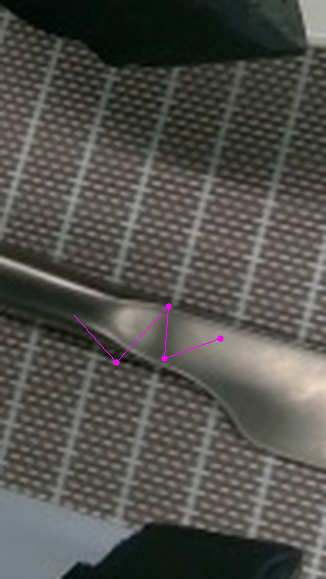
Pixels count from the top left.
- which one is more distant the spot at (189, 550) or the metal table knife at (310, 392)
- The metal table knife at (310, 392).
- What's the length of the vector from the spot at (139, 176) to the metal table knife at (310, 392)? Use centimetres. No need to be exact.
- ~5 centimeters.
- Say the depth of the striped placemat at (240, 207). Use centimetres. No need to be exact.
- ~15 centimeters.
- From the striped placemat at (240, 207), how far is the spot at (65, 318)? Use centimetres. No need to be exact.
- ~4 centimeters.
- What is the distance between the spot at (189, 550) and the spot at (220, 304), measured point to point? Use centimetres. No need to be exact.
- ~5 centimeters.
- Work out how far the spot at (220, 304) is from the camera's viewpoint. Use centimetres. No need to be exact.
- ~15 centimeters.
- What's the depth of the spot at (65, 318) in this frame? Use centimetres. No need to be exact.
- ~15 centimeters.
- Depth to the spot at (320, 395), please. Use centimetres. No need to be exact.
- ~14 centimeters.
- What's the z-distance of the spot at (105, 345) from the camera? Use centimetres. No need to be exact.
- ~14 centimeters.
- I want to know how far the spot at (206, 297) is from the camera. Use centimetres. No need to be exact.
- ~15 centimeters.
